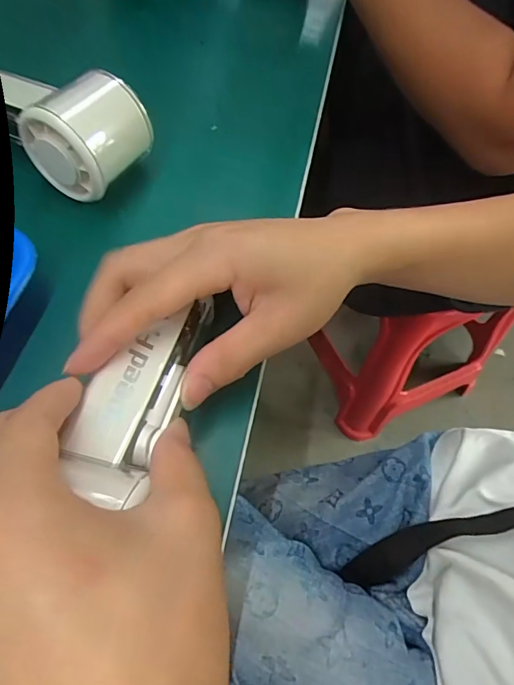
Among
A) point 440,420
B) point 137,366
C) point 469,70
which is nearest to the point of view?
point 137,366

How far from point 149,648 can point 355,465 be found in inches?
12.75

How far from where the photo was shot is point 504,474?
33.7 cm

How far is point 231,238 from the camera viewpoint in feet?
0.645

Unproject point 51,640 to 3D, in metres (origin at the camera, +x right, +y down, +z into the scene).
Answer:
(-0.048, 0.070, 0.106)

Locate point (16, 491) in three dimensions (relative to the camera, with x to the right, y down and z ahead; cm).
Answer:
(-6.3, 3.9, 11.9)

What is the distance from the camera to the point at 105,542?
0.400ft

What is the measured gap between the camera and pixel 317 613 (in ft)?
0.972

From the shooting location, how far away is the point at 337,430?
1.008 metres

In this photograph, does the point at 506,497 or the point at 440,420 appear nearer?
the point at 506,497

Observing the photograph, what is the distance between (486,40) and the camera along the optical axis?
1.117ft

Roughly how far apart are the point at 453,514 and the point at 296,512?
0.393ft

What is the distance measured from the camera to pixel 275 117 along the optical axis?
54.6cm

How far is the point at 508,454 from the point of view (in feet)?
1.158

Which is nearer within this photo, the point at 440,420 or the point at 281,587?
the point at 281,587

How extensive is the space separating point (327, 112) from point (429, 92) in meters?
0.189

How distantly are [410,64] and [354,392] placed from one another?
0.634m

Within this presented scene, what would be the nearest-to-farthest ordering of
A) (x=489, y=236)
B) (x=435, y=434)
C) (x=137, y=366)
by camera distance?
(x=137, y=366) < (x=489, y=236) < (x=435, y=434)

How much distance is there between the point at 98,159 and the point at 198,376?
0.146 m

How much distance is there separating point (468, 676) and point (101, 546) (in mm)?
277

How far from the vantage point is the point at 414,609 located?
0.323 metres

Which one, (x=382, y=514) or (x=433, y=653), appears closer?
(x=433, y=653)

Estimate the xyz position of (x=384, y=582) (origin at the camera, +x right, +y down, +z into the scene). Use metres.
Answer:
(0.097, 0.182, 0.342)
